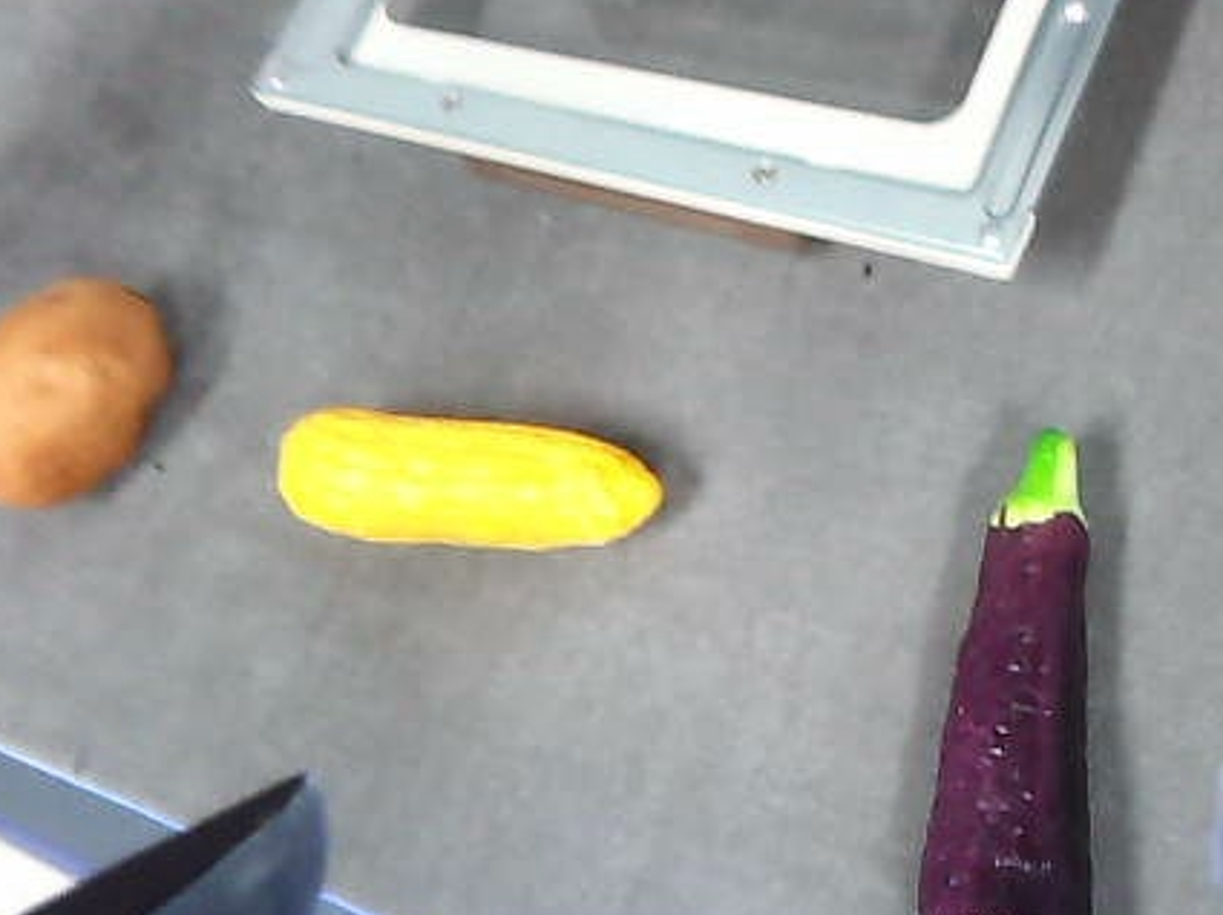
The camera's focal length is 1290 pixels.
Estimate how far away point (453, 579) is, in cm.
44.5
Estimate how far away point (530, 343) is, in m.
0.460
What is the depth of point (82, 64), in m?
0.557
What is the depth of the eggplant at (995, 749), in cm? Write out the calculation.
Real size ~ 3.8 cm
Opposite edges: (942, 749), (1083, 749)
Apparent size = 1083 - 942 = 141 px
Depth = focal length * real size / apparent size = 1290 * 3.8 / 141 = 34.8 cm
